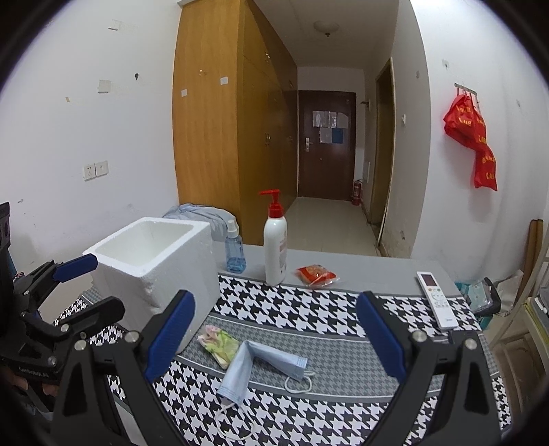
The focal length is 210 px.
[request] the depth at the white remote at (436,300)?
[reply] 326mm
[request] what depth is the surface at (258,62) at
[reply] 1415mm
[request] From the camera, how far is the open white foam box at (154,260)?
[reply] 234mm
[request] How do the folded light-blue face mask at (241,368) and the red packet at (316,274) compare, which is closer to the camera?
[reply] the folded light-blue face mask
